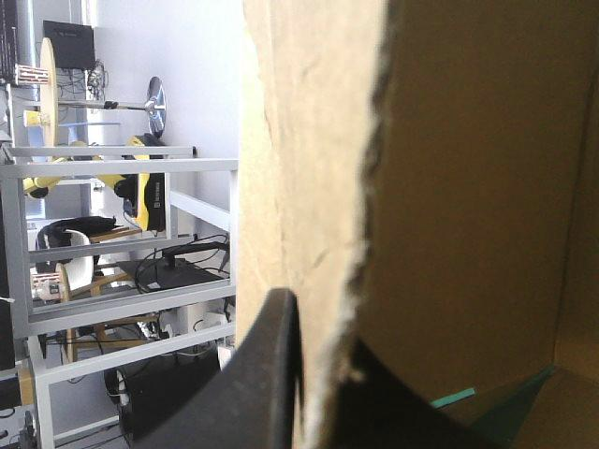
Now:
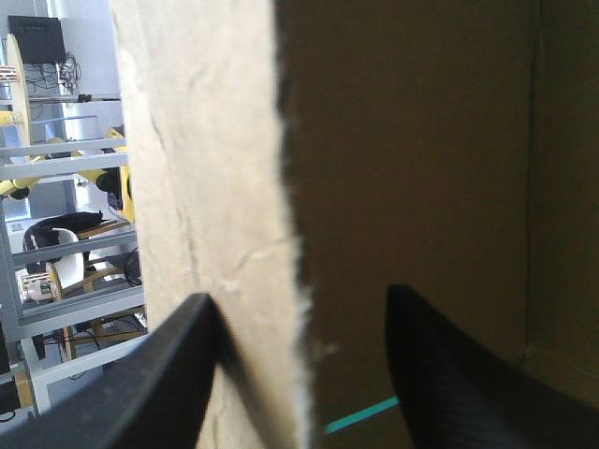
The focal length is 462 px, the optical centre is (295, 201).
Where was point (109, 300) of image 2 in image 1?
[116, 305]
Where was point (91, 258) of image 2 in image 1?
[100, 263]
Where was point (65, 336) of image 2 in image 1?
[67, 338]
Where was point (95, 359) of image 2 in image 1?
[100, 363]
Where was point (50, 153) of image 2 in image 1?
[72, 156]
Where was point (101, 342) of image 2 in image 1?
[104, 347]
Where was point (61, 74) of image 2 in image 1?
[89, 80]
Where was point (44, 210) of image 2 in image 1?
[58, 211]
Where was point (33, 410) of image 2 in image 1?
[32, 409]
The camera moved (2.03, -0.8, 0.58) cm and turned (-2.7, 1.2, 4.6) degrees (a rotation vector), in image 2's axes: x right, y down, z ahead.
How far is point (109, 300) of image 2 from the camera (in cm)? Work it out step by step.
Match in image 1: (116, 305)
Lens distortion: small
With the camera's turn undone = (116, 305) rotated by (2.7, -1.2, -4.6) degrees = (115, 297)
Parallax in x = 115 - 109 = 6 px, too small to triangulate
Depth by eye ≈ 131.7 cm
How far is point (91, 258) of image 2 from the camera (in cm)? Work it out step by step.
Match in image 1: (100, 263)
Lens distortion: small
With the camera's turn undone = (100, 263) rotated by (2.7, -1.2, -4.6) degrees = (94, 257)
Parallax in x = 94 - 91 = 3 px, too small to triangulate
Depth by eye ≈ 246.5 cm
